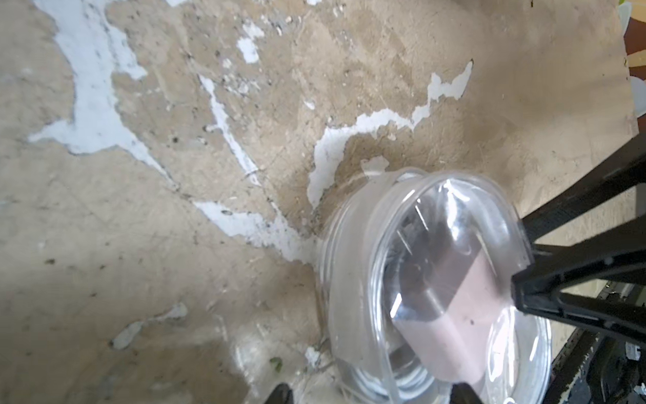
Operator: From where this photo was taken, how far away is point column 530, row 365? Answer in a sentence.
Robot: The camera is 5.0in from point column 530, row 365.
Operator: Estimate the true distance between point column 530, row 365 and point column 186, row 61. Answer in a sentence.
Robot: The distance is about 6.3in.
Operator: Which is nearest the camera out of point column 419, row 342 and point column 500, row 135? Tell me briefly.
Robot: Point column 419, row 342, I think.
Operator: I want to know how far point column 186, row 61 is from the camera. Answer in a sentence.
Robot: That's 4.4in.
